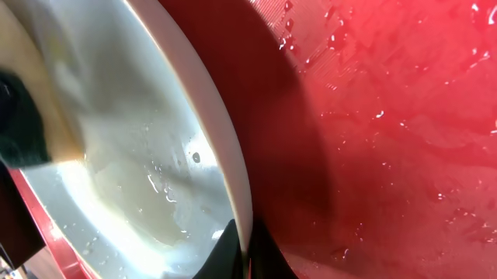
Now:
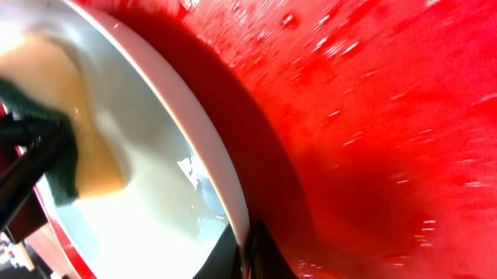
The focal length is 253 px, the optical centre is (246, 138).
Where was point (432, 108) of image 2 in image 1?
[342, 124]
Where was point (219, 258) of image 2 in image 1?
on the gripper
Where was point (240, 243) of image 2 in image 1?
on the gripper
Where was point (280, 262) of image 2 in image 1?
on the gripper
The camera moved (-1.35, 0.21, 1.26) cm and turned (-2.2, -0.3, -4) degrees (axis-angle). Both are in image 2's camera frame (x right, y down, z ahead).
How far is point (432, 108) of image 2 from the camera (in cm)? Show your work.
Match in image 1: (342, 124)
Lens distortion: small
Without the rotation = (342, 124) rotated by (2.2, 0.3, 4) degrees = (345, 121)
Parallax in x = 345 - 432 = -87 px
Pixels from centre = 345 - 246 = 99 px
Depth = (focal length * move right - pixels from centre * move ahead) / parallax = (253 * (-1.35) - 99 * 1.26) / (-87) = (-341.55 - 124.74) / (-87) = -466.29 / (-87) = 5.4 cm
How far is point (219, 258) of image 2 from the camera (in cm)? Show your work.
Match in image 1: it moves with the camera, so can't triangulate
Depth ~ 6.4 cm
